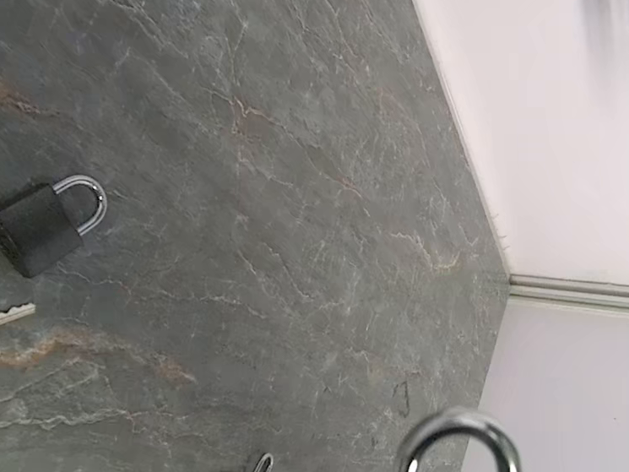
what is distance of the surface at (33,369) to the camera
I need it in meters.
~0.312 m
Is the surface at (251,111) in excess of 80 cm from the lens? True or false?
False
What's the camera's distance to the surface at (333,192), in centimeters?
~49.2 cm
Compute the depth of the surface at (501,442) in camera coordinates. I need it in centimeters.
~8.7 cm
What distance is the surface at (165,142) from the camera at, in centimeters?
~36.3 cm
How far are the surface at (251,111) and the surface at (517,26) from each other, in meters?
~0.338 m
